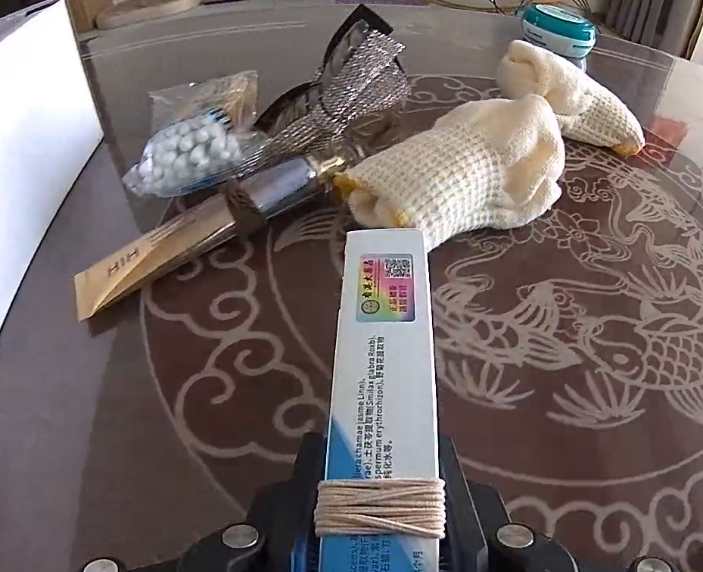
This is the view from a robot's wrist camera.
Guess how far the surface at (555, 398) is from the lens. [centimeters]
That's 15.0 cm.
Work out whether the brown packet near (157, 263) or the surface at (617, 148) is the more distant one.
The more distant is the surface at (617, 148).
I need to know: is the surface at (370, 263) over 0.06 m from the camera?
yes
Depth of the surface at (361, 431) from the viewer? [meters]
Somewhere near 0.094 m.
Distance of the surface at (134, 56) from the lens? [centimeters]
I'd say 35.8 cm.
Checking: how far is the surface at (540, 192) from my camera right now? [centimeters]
About 19.2 cm from the camera.
